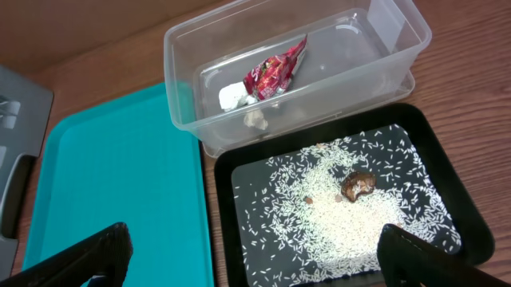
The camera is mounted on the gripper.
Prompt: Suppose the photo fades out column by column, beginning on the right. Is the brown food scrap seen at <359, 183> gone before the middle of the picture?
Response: yes

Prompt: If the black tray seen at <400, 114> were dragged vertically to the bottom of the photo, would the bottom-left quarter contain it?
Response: no

